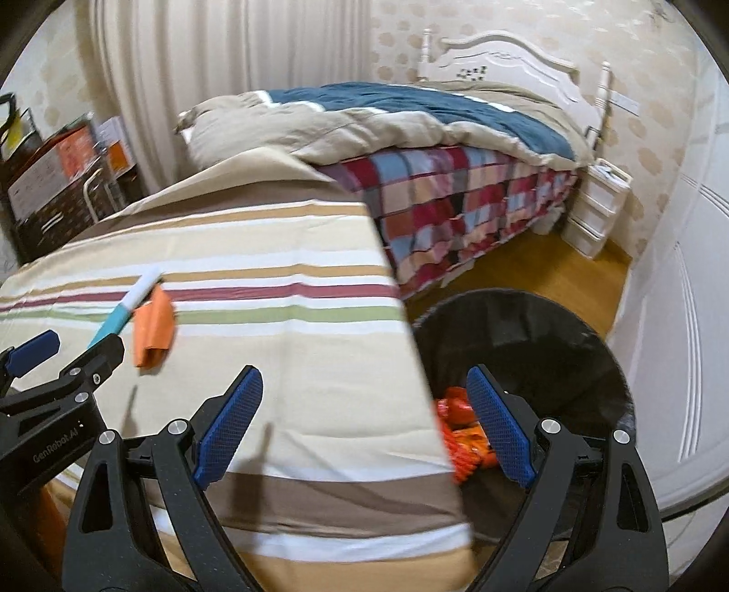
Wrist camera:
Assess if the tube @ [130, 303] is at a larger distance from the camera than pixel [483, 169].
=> no
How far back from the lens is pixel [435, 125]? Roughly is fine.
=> Roughly 47 centimeters from the viewpoint.
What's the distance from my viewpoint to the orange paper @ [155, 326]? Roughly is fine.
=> It's roughly 14 centimeters from the lens.
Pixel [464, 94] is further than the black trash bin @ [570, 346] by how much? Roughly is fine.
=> Depth difference is 110 centimeters.
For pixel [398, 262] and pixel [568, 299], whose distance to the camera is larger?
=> Pixel [568, 299] is farther.
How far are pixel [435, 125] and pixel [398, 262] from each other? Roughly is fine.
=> Just about 30 centimeters.
